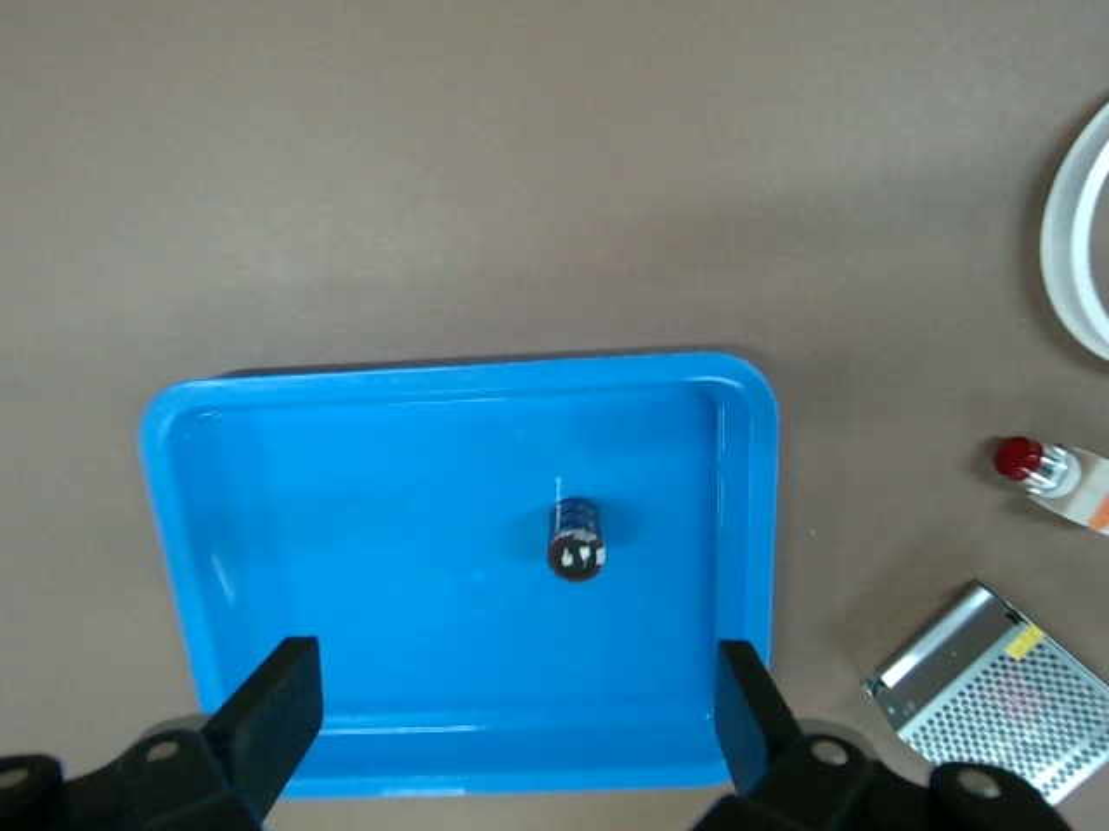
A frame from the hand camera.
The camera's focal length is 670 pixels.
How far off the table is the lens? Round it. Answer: Roughly 36 centimetres.
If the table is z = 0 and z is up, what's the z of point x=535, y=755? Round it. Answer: Roughly 2 centimetres.
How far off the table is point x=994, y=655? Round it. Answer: Roughly 3 centimetres.
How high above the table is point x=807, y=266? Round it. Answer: Roughly 0 centimetres.
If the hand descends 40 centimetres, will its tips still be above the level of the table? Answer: No.
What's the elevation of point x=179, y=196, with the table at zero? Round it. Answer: Roughly 0 centimetres.
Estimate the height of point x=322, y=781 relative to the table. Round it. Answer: Roughly 3 centimetres.
